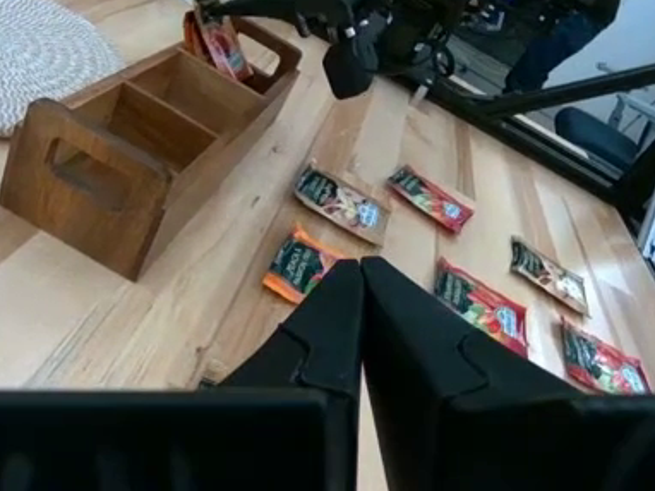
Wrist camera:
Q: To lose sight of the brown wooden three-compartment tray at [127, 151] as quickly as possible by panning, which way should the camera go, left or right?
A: Right.
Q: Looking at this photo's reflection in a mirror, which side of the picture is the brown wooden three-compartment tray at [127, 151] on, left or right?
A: Right.
